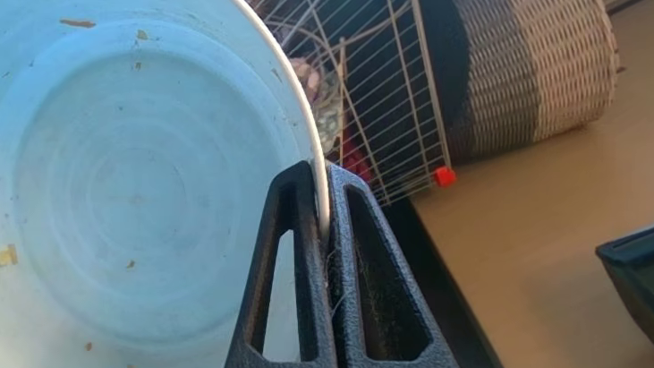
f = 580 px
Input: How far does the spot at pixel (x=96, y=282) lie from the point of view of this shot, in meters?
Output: around 0.170m
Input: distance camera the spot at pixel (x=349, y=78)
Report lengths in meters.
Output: around 0.964m
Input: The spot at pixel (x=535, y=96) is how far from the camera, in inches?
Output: around 39.8in
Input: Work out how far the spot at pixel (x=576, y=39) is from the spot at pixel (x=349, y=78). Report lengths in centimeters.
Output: around 37.6cm
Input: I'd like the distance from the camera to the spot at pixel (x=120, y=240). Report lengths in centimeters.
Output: around 17.0cm
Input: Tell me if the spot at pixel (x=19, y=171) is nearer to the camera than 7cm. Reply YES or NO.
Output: NO
